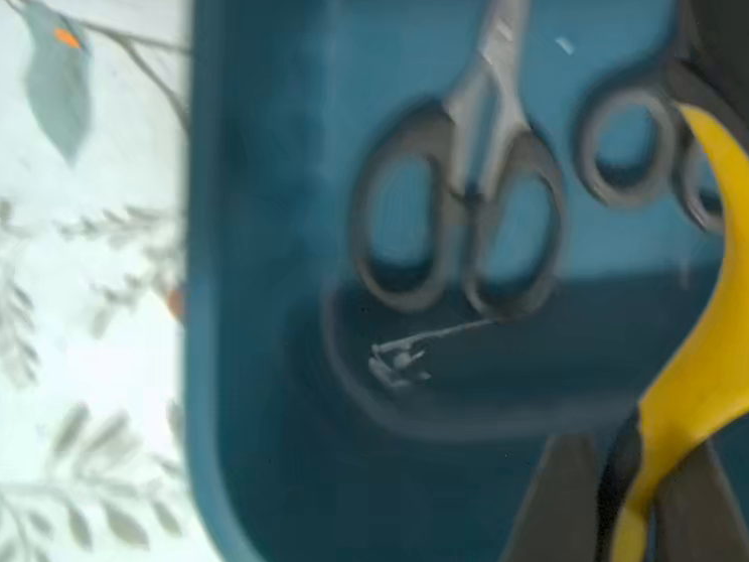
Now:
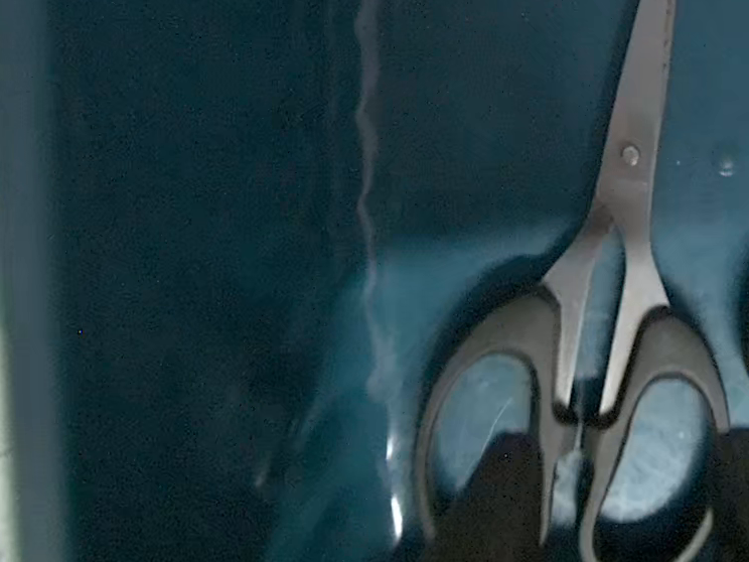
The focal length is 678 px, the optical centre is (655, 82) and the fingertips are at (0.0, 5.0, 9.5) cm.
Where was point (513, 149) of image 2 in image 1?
[420, 33]
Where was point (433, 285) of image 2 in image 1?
[366, 114]
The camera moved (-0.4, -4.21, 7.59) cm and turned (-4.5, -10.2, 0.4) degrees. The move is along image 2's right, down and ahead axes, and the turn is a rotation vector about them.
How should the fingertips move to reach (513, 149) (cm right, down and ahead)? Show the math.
In image 1: (420, 33)
Lens distortion: small
Without the rotation = (420, 33) rotated by (4.5, 10.2, -0.4) degrees = (547, -17)
Parallax in y = -17 − 149 = -166 px
Pixels from centre = -17 − 82 = -99 px
Depth = (focal length × move down − pixels from centre × move ahead) / parallax = (678 × (-4.21) − (-99) × 7.59) / (-166) = (-2854.38 − (-751.41)) / (-166) = -2102.97 / (-166) = 12.7 cm
Right of the camera = (x − centre x) × depth / focal length = (513 − 655) × 12.7 / 678 = -2.7 cm
Down from the camera = (y − centre y) × depth / focal length = (149 − 82) × 12.7 / 678 = 1.3 cm
From the fingertips = (right, down, depth) − fingertips = (-2.7, 1.3, 12.7) − (0.0, 5.0, 9.5) = (-2.7, -3.7, 3.2) cm
Between the fingers? no
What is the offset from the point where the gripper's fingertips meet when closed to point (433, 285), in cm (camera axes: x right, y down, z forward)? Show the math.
In image 1: (366, 114)
Lens distortion: small
Without the rotation = (366, 114) rotated by (4.5, 10.2, -0.4) degrees = (500, 62)
Parallax in y = 62 − 285 = -223 px
Pixels from centre = 62 − 82 = -20 px
Depth = (focal length × move down − pixels from centre × move ahead) / parallax = (678 × (-4.21) − (-20) × 7.59) / (-223) = (-2854.38 − (-151.8)) / (-223) = -2702.58 / (-223) = 12.1 cm
Right of the camera ≈ -3.9 cm
Down from the camera ≈ 3.4 cm
From the fingertips = (right, down, depth) − fingertips = (-3.9, 3.4, 12.1) − (0.0, 5.0, 9.5) = (-3.9, -1.6, 2.6) cm
Between the fingers? no
